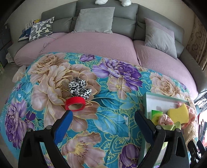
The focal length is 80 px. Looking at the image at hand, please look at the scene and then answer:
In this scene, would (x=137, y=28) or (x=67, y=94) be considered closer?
(x=67, y=94)

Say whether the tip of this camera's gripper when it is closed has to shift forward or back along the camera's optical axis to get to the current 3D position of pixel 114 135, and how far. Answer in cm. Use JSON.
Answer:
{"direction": "forward", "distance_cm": 4.5}

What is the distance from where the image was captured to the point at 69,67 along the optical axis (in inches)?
11.64

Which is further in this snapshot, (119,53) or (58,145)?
(119,53)

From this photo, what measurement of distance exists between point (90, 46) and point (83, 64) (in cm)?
18.8

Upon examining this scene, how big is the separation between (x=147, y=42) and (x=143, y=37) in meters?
0.191

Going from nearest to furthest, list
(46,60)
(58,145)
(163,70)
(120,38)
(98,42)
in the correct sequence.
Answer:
(58,145) < (46,60) < (163,70) < (98,42) < (120,38)

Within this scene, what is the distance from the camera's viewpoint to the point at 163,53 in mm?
507

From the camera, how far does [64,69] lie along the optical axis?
28.6 cm

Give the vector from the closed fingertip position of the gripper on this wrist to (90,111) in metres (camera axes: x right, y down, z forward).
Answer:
(-0.033, 0.027, 0.075)

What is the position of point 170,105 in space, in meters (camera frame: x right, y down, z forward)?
(0.264, 0.066, 0.223)

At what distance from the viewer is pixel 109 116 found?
0.664 feet

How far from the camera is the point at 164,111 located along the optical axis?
0.691 ft

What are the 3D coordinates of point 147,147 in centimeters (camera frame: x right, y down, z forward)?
(12.3, 16.3, 14.9)

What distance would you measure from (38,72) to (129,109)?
39.4 cm

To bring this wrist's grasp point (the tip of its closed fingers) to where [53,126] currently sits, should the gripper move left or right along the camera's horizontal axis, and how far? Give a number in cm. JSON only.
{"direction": "left", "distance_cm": 5.4}

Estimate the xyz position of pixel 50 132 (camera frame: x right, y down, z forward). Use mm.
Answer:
(-55, 44, 59)

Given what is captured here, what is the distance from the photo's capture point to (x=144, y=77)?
11.75 inches

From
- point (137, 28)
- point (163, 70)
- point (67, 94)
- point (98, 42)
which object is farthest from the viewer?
point (137, 28)

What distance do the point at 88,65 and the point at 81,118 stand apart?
208mm

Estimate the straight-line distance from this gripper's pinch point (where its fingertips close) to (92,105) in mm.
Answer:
91

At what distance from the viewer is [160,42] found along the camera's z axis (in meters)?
0.483

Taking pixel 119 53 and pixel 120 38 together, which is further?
pixel 120 38

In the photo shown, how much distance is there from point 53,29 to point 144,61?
116.2 cm

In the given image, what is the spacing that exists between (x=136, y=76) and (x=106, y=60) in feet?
0.487

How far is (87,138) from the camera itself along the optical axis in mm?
167

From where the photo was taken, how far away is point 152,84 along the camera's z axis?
280mm
